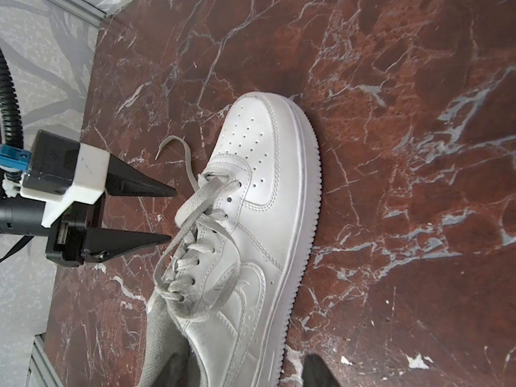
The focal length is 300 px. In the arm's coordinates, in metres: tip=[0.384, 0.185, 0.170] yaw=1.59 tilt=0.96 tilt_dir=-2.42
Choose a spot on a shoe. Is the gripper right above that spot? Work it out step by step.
Shoe: at (226, 287)
Where the gripper would land: (392, 309)
Gap right in the picture: about -0.084 m
Gap up in the picture: about 0.016 m
Picture right, in the arm's axes = (cos(yaw), sin(yaw)) = (cos(1.59), sin(1.59)) = (-0.019, 1.000)
Picture up, in the arm's axes = (-sin(yaw), cos(yaw)) = (-1.000, -0.019)
Move = gap right * picture right + gap up * picture up = -0.084 * (-0.019, 1.000) + 0.016 * (-1.000, -0.019) = (-0.014, -0.084) m
Goal = tip + move = (0.384, 0.185) + (-0.014, -0.084) = (0.370, 0.101) m
Distance to move = sqrt((-0.014)^2 + (-0.084)^2) = 0.085 m
Lined up (within 0.02 m)? 0.085 >= 0.02, so no
